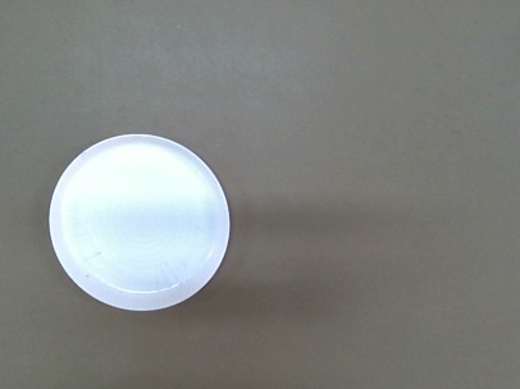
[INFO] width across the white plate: 18.4 cm
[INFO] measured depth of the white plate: 52.1 cm
